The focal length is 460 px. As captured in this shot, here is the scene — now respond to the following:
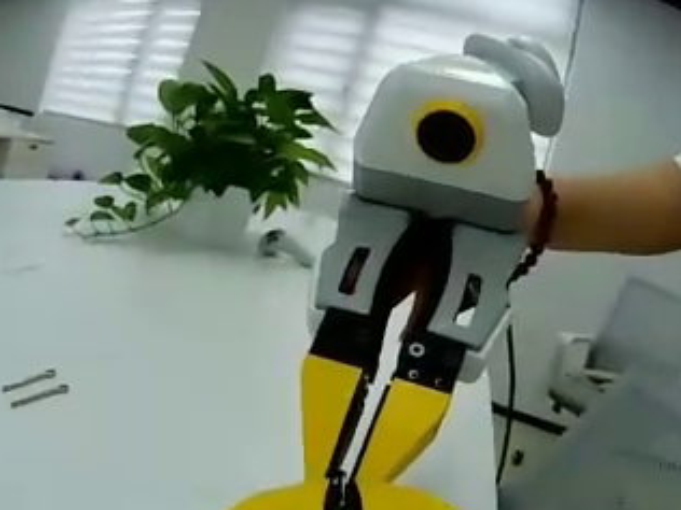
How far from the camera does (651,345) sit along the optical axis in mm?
1721

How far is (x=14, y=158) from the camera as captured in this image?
8.099 feet

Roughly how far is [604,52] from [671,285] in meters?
1.31

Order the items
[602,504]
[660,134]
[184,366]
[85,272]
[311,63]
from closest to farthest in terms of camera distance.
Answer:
[602,504]
[184,366]
[85,272]
[660,134]
[311,63]

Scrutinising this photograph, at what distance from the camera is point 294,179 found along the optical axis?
0.91m

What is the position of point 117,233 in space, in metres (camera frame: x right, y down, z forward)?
(-0.403, -0.043, 0.754)

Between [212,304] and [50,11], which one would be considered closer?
[212,304]

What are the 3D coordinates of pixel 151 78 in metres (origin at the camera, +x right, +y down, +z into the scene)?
(-1.379, -1.321, 2.981)

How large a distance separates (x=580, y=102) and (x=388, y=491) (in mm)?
2570

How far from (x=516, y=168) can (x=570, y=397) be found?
1.63 m

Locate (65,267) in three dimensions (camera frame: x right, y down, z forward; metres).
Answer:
(-0.359, 0.012, 0.518)

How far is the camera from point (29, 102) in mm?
3463

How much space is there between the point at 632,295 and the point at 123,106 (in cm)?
353.8

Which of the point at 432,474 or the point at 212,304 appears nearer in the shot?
the point at 432,474

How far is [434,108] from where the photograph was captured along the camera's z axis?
6.19 inches

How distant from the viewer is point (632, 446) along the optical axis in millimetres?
249

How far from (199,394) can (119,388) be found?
0.07m

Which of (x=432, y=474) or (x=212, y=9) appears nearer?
(x=432, y=474)

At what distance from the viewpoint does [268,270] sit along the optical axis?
82.8 centimetres

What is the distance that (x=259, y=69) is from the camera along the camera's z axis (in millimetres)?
2682

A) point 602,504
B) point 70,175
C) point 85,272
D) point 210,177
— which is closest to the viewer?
point 602,504

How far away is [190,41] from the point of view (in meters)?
2.87

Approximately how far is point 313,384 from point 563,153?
243.4 centimetres
